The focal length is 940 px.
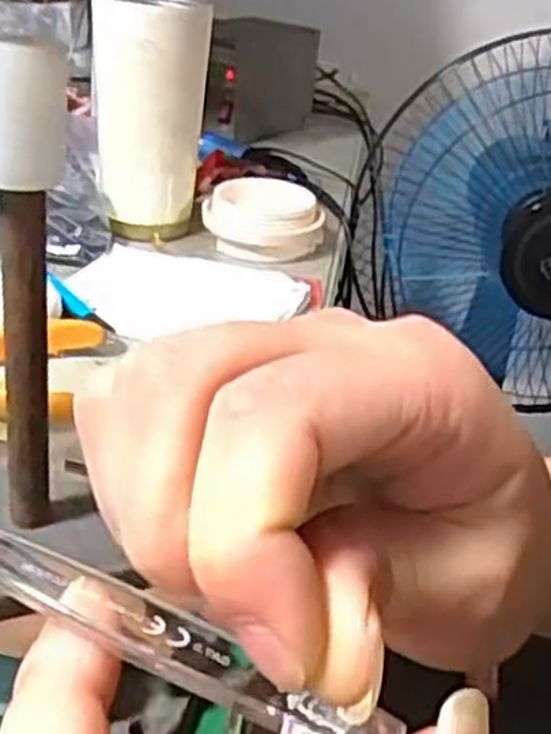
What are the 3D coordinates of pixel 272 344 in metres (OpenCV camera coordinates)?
(0.000, -0.004, 0.163)

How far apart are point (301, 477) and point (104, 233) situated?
20.62 inches

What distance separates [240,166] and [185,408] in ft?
2.177

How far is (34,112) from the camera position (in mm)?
260

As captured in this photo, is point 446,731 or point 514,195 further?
point 514,195

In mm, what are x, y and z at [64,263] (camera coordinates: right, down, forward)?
(-141, -70, 629)

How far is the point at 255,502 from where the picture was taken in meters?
0.136

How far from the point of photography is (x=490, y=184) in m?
0.750

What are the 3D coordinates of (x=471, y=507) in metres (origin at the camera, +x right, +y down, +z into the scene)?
(0.036, 0.026, 0.175)

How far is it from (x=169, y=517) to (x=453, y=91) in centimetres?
67.8

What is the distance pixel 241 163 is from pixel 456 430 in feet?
2.148

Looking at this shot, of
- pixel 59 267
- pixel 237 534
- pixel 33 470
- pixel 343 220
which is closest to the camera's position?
pixel 237 534

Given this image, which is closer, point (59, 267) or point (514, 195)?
point (59, 267)

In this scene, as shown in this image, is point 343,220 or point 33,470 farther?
point 343,220

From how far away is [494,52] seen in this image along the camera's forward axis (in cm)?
71.4

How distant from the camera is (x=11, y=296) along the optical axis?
29.4 cm

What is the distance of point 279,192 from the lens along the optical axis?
696 millimetres

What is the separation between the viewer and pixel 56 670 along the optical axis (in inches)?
5.51

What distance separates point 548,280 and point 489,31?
53.1 centimetres

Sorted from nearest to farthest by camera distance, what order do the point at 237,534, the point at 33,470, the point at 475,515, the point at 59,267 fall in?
the point at 237,534 < the point at 475,515 < the point at 33,470 < the point at 59,267

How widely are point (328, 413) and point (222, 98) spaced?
31.30 inches

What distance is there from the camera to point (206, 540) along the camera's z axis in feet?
0.454

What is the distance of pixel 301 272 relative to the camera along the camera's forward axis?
0.669 m
